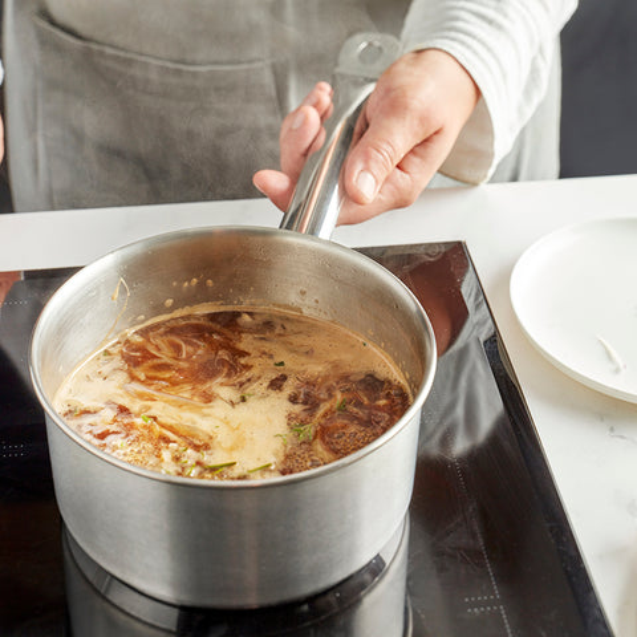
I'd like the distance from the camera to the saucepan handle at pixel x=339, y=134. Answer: ~80.1 centimetres.
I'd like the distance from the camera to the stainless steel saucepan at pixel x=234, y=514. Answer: ~54.0 centimetres.
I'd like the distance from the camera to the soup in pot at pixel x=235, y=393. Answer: ~67.0 centimetres.
